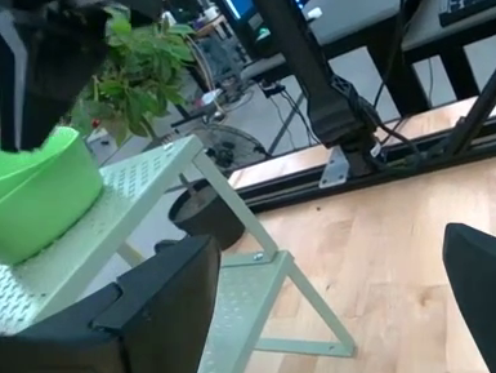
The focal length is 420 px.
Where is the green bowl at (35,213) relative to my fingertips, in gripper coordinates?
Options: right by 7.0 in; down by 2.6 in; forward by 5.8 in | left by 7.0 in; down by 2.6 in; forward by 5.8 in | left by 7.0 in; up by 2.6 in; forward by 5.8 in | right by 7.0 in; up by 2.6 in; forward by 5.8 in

left by 7.0 in; down by 2.6 in; forward by 5.8 in

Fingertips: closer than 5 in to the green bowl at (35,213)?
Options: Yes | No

No

